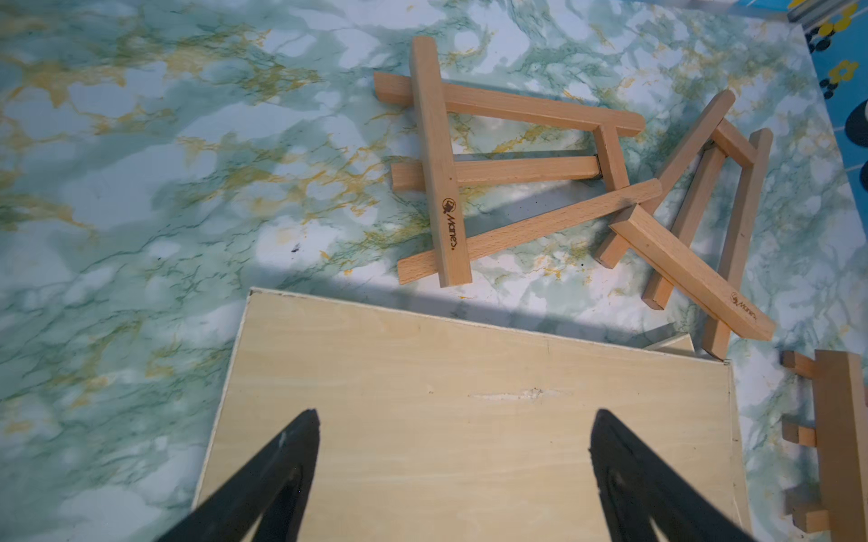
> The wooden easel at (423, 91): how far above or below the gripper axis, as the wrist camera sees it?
up: 8.8 cm
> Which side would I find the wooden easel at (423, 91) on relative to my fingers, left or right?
left
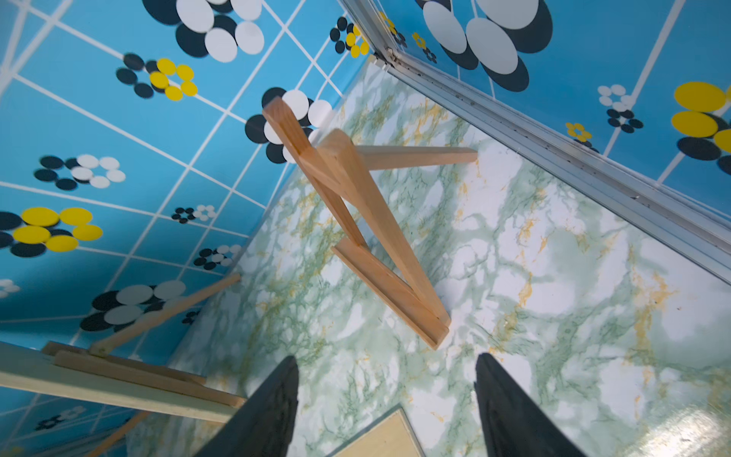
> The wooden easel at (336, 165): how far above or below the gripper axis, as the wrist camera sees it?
up: 5.3 cm
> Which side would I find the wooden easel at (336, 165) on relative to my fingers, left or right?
left
